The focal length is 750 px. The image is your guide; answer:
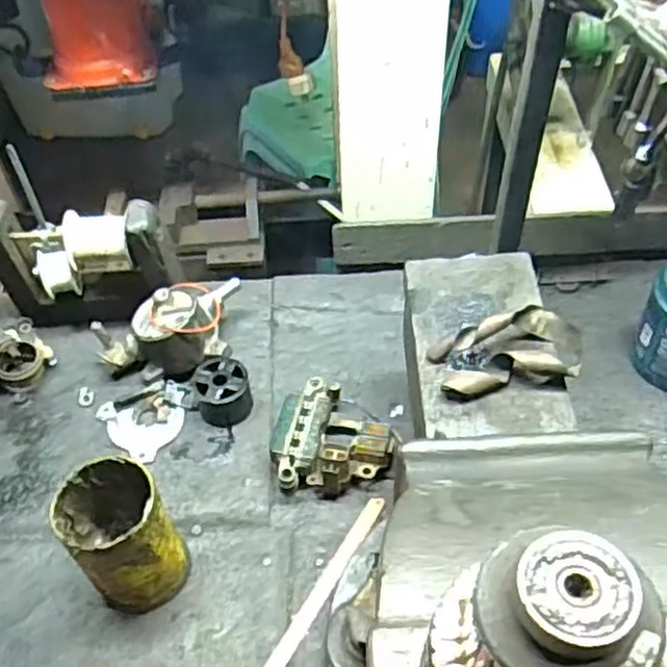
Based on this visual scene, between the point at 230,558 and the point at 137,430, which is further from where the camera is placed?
the point at 137,430

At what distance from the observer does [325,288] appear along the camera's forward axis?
0.80m

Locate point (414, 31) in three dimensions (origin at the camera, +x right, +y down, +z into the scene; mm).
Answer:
(77, -288, 740)

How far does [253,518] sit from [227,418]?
0.10m

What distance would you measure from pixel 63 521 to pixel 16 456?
184 millimetres

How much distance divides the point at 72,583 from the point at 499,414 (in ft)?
1.22

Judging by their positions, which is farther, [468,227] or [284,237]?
[284,237]

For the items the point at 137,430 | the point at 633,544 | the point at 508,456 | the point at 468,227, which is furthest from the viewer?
the point at 468,227

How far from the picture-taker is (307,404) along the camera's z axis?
670 millimetres

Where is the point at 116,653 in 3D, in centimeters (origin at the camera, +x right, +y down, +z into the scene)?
(-16.9, 24.9, 56.1)

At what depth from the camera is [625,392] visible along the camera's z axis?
0.71 meters

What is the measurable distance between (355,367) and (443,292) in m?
0.19

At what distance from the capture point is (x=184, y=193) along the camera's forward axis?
3.530ft

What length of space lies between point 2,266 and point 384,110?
0.42 metres

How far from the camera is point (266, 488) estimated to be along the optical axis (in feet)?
2.13

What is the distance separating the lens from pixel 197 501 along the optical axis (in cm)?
64.3

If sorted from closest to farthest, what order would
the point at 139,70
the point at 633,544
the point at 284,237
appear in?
the point at 633,544 < the point at 139,70 < the point at 284,237

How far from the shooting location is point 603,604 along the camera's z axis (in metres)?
0.13

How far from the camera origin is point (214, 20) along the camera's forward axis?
103.40 inches

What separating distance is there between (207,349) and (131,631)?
261mm

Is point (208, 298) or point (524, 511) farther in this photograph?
point (208, 298)

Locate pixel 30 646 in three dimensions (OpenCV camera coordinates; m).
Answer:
(-0.240, 0.248, 0.568)

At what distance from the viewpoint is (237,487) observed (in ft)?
2.14
